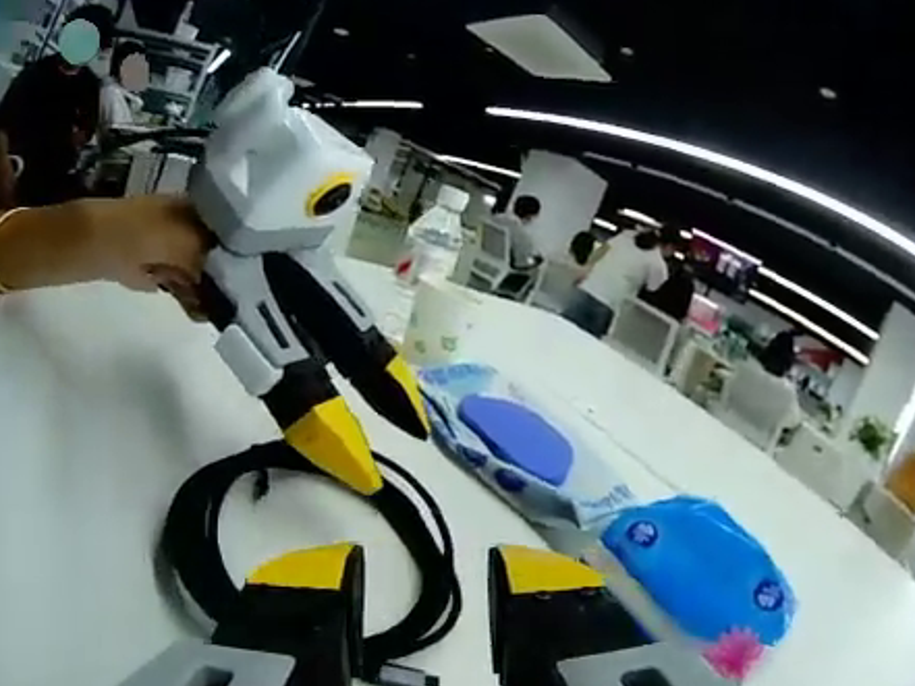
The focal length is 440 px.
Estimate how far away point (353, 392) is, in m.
0.35
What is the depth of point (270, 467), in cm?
21.7
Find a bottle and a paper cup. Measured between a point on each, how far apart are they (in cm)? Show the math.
Bottle: pixel (430, 253), depth ≈ 45.4 cm
Paper cup: pixel (440, 326), depth ≈ 41.3 cm
Offset across the image ≈ 7.9 cm
Depth offset = 45.4 - 41.3 = 4.1 cm
Straight-line distance = √(offset across the image² + depth offset²) = √(7.9² + 4.1²) = 8.9 cm
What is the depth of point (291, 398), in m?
0.18
